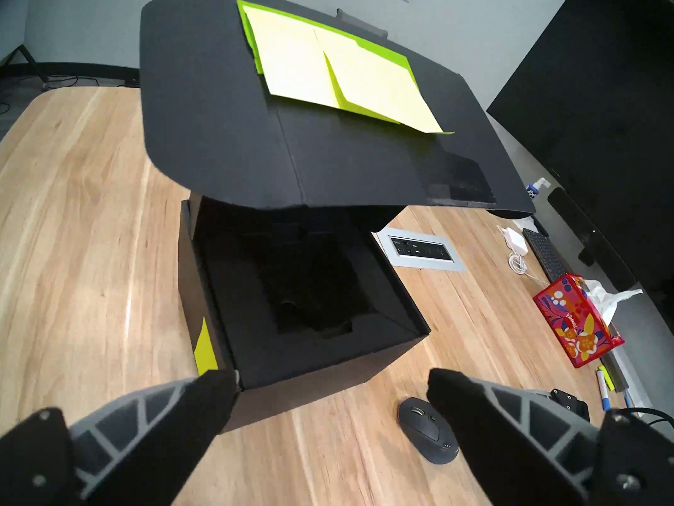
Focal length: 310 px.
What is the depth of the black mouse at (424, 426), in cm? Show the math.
True size: about 10.6 cm
Edge pixels: (404, 400), (451, 460)
Apparent size = sqrt((451 - 404)^2 + (460 - 400)^2) = 76 px
Distance = focal length * true size / apparent size = 310 * 10.6 / 76 = 43.2 cm
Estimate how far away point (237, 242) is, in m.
0.313
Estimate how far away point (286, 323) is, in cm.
28.1
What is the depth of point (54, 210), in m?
0.393
